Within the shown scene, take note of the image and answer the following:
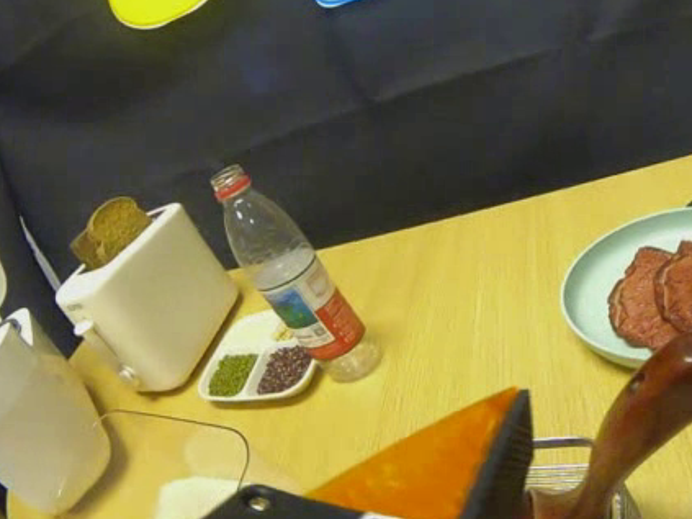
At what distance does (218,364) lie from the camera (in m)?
0.597

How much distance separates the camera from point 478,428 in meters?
0.134

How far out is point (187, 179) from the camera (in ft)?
3.128

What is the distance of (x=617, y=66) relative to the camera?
0.586 m

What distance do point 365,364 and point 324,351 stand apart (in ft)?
0.136

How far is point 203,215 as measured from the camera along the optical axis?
3.219 ft

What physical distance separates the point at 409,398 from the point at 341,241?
1.637 ft

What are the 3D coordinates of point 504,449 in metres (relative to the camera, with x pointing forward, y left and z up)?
(0.124, -0.034, -0.055)

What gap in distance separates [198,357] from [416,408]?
0.329 m

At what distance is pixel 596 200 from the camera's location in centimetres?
53.0

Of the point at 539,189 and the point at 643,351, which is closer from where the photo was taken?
the point at 643,351

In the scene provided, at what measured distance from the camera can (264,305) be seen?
0.692 metres

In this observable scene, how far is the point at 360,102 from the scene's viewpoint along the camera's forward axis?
75.5cm

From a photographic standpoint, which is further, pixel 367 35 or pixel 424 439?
pixel 367 35

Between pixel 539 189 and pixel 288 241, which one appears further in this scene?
pixel 539 189

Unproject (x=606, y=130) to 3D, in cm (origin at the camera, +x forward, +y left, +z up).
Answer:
(63.7, -35.3, 20.3)

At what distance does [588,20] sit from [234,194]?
51.9 centimetres
